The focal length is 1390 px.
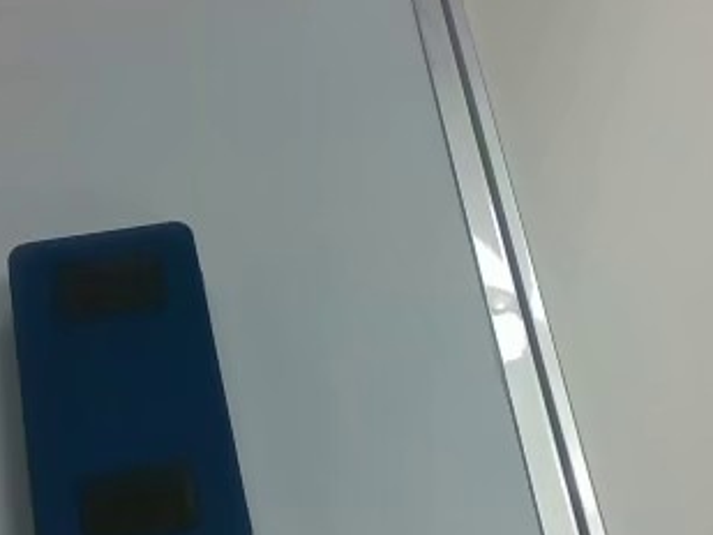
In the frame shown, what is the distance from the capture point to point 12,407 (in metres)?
0.410

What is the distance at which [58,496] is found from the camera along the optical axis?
0.362 meters

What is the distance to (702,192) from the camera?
0.468 metres

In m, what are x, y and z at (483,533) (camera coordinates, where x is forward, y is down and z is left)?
(0.384, 0.074, -0.035)

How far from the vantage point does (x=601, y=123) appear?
0.488 m

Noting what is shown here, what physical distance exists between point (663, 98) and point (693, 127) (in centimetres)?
1.7

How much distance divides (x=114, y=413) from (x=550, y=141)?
0.620 ft

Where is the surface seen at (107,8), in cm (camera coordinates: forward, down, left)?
(51.3, -9.5, 9.1)

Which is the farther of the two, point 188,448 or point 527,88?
point 527,88

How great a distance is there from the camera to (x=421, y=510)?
1.274 feet

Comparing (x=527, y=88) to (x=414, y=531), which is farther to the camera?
(x=527, y=88)

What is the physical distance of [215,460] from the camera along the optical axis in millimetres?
367

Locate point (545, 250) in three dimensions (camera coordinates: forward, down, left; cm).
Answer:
(45.1, -0.5, -6.1)

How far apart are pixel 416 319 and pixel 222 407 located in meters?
0.079

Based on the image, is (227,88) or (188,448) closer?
(188,448)

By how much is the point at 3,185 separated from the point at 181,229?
3.22 inches

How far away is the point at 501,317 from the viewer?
17.05 inches

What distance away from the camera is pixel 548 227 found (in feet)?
1.500

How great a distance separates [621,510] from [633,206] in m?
0.116

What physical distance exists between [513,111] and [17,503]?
8.61 inches

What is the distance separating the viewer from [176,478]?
363 mm
